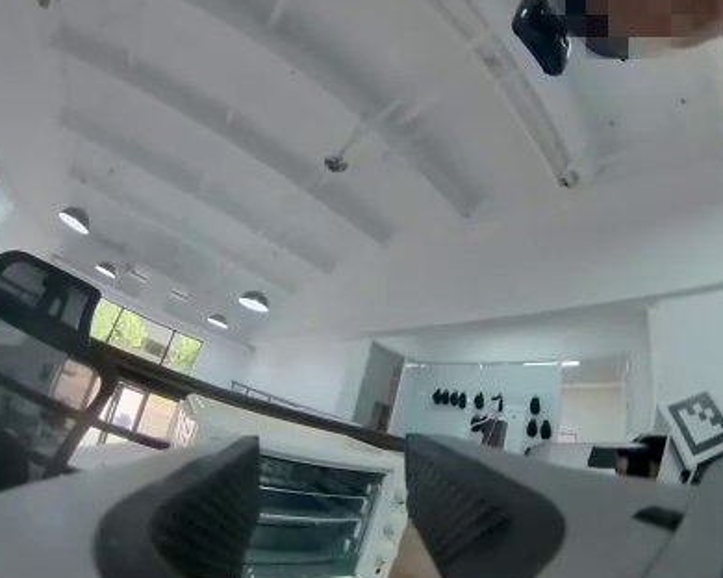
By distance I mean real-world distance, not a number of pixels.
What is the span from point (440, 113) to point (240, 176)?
103.12 inches

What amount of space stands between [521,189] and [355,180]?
1949 millimetres

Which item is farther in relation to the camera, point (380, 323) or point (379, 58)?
point (380, 323)

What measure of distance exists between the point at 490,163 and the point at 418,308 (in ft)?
5.798

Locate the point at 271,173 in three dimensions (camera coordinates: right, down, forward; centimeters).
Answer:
(-113.4, -151.4, 335.2)

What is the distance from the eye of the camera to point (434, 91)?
2.203m

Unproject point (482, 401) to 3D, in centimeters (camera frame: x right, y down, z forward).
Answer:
(190.1, 170.7, 399.8)

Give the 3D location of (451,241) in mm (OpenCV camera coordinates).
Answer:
(1085, -571, 3312)

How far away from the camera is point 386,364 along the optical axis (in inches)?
183.90

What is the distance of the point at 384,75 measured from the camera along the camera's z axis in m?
2.169

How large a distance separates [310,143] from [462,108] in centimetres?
166.2

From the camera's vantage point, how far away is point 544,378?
3.558 metres

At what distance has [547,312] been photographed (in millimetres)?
2141

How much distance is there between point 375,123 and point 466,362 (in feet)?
12.643

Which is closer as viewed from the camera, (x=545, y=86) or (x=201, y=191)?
(x=545, y=86)

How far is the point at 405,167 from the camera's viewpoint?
9.956 ft

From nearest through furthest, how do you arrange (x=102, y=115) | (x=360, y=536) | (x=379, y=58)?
(x=360, y=536) → (x=379, y=58) → (x=102, y=115)

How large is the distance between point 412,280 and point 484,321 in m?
1.141

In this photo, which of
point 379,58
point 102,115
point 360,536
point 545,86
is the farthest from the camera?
point 102,115

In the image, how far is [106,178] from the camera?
3.296 metres

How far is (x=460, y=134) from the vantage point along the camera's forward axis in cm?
253.4

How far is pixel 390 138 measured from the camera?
8.560 ft
